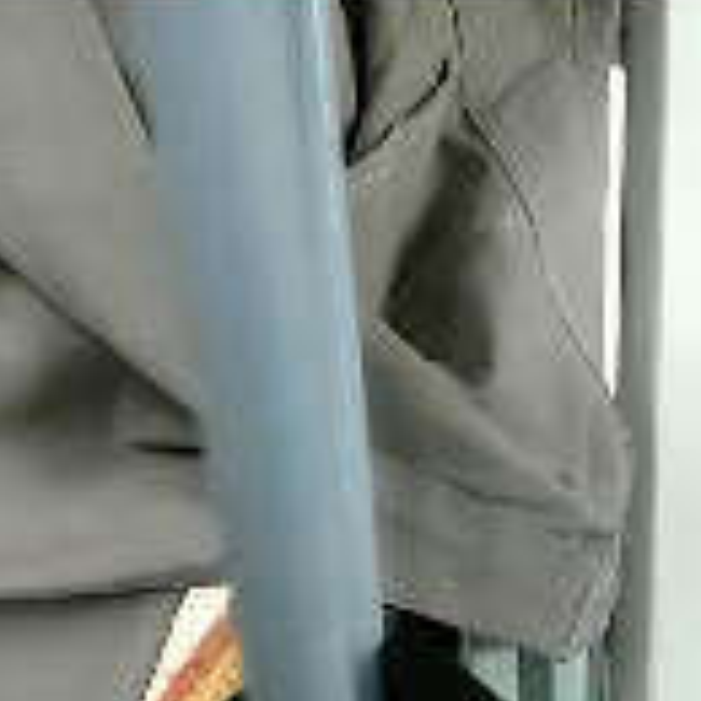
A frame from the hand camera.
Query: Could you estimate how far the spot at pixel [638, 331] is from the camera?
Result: approx. 30.8 cm
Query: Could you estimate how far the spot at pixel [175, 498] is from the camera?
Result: approx. 25.2 cm
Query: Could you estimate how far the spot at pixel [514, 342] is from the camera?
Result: approx. 28.3 cm
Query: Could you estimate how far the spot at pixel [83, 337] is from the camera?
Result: approx. 25.3 cm
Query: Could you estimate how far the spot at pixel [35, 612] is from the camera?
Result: approx. 24.0 cm
